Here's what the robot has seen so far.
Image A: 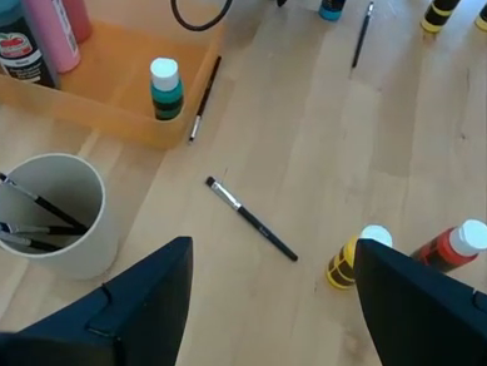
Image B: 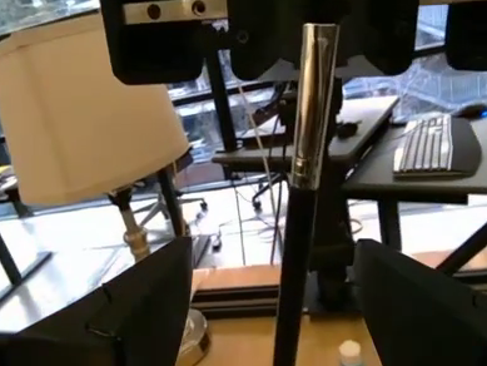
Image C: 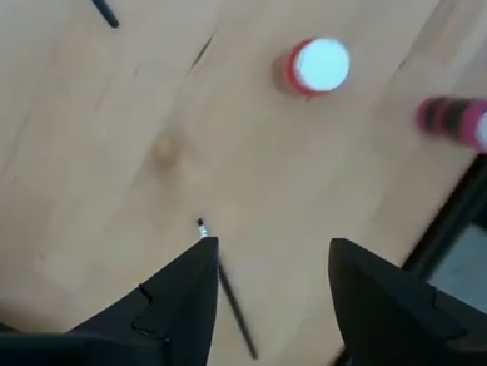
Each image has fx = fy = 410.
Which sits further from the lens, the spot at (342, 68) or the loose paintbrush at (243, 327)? the loose paintbrush at (243, 327)
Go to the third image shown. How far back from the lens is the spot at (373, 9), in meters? approximately 0.304 m
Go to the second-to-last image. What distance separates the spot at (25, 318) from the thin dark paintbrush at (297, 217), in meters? approximately 2.789 m
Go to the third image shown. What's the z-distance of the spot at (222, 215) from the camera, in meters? approximately 0.335 m
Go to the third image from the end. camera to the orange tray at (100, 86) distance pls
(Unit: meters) approximately 0.507 m
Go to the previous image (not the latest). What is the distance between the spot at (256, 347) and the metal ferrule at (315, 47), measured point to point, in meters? approximately 0.687 m
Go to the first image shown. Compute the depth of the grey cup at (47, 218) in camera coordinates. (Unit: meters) approximately 0.348 m
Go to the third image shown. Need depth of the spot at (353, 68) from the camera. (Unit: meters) approximately 0.313 m
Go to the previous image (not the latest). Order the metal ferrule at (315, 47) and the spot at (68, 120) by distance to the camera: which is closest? the metal ferrule at (315, 47)
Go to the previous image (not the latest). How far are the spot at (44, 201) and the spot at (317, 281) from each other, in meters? approximately 0.484 m
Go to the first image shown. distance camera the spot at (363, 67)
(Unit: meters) approximately 0.561 m
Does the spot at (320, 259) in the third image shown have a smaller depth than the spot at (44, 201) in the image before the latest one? yes
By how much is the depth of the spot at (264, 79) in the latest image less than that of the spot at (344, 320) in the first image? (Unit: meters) 0.089 m
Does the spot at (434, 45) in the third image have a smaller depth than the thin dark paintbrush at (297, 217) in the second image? no
